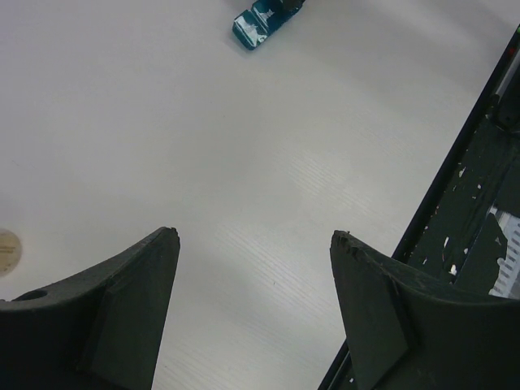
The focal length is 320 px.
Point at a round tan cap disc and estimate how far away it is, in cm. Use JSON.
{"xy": [7, 249], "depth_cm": 30.3}
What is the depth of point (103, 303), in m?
0.08
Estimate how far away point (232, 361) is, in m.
0.33
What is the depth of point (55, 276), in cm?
32.4
